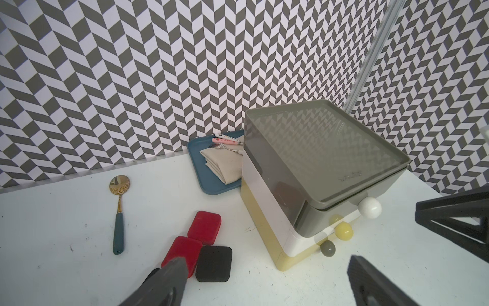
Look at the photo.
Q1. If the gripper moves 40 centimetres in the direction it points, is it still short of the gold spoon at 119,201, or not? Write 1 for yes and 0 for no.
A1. 0

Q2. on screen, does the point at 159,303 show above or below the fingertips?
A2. below

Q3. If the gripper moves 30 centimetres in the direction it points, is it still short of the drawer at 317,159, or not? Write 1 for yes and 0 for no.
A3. 0

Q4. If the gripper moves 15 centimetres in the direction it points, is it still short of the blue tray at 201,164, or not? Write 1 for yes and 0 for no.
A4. 1

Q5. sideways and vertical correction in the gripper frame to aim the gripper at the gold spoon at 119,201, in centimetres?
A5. left: 31.5, then down: 16.2

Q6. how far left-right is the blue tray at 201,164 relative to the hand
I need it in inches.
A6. left: 6.3

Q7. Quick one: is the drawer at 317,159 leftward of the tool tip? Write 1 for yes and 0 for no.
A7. 0

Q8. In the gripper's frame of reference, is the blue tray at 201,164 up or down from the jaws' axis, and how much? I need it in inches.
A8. down: 5.4

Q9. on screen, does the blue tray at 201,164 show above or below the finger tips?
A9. above

